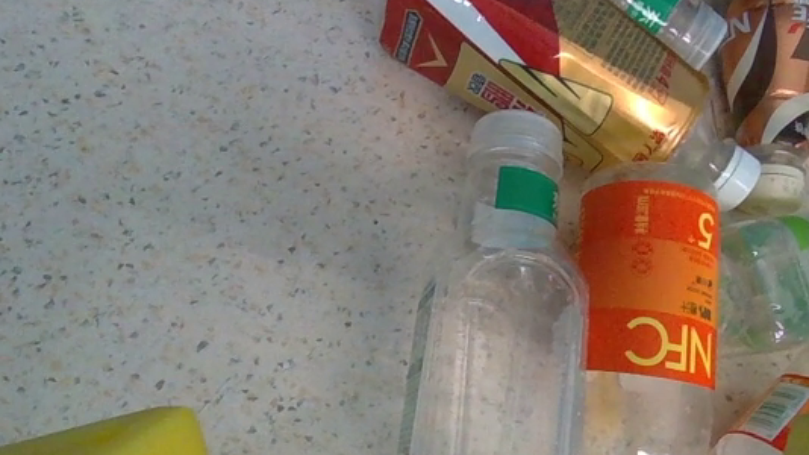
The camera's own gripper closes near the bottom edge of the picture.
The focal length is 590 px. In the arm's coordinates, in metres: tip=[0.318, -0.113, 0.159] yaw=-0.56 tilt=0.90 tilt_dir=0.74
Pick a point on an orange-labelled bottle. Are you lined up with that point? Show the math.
Orange-labelled bottle: pixel (649, 348)
Where the gripper would land if lowered vertically: (369, 452)
Gap right in the image ≈ 0.089 m
Gap up in the image ≈ 0.036 m
Image right, in the arm's axes = (cos(yaw), sin(yaw)) = (cos(-0.56), sin(-0.56)) = (0.847, -0.531)
Image up, in the arm's axes = (-sin(yaw), cos(yaw)) = (0.531, 0.847)
Move = gap right × image right + gap up × image up = 0.089 × (0.847, -0.531) + 0.036 × (0.531, 0.847) = (0.094, -0.017) m
Goal = tip + move = (0.318, -0.113) + (0.094, -0.017) = (0.412, -0.130) m
Length of the move = √(0.094² + (-0.017)²) = 0.096 m
Lined up (within 0.02 m)? 0.096 ≥ 0.02, so no
